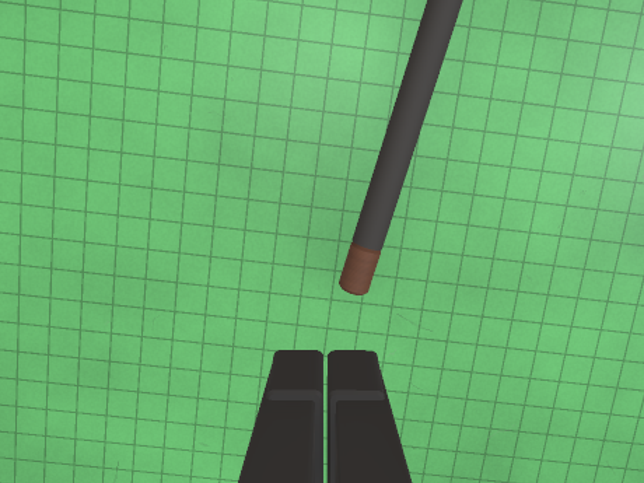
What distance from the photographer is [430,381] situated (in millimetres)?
188

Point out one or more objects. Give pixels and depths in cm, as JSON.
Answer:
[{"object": "pen", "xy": [427, 52], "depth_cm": 15.3}]

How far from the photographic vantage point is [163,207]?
0.172 metres

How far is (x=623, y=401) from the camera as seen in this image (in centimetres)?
19.1

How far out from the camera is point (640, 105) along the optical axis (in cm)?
16.6

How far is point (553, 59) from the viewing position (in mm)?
162

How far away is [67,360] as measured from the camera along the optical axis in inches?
7.25
